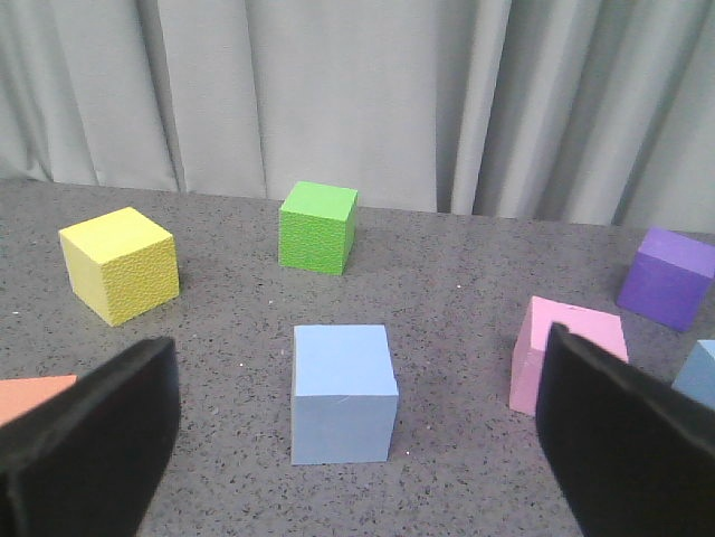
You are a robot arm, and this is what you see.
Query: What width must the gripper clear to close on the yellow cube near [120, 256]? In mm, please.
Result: 88 mm
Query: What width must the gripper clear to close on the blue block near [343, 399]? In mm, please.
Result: 60 mm
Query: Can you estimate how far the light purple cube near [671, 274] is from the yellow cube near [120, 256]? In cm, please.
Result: 44.4 cm
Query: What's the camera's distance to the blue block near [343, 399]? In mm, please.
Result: 311 mm
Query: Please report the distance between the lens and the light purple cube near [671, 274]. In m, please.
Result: 0.467 m
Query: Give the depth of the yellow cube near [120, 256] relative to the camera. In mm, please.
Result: 402 mm
